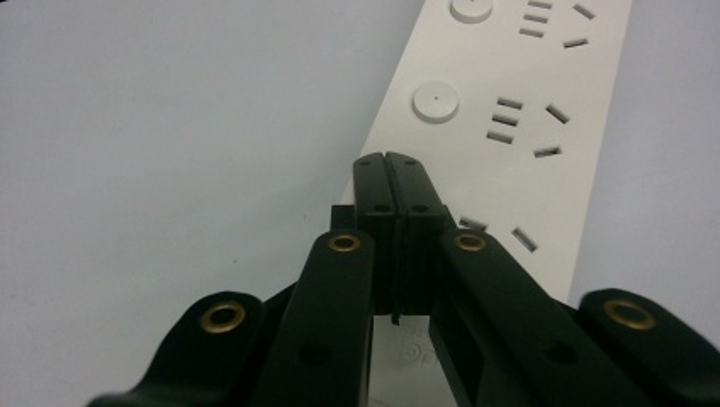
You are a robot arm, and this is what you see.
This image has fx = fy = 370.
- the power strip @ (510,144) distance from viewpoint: 111 millimeters
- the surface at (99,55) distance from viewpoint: 186 millimeters
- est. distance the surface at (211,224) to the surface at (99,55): 119 millimeters
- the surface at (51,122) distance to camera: 174 millimeters
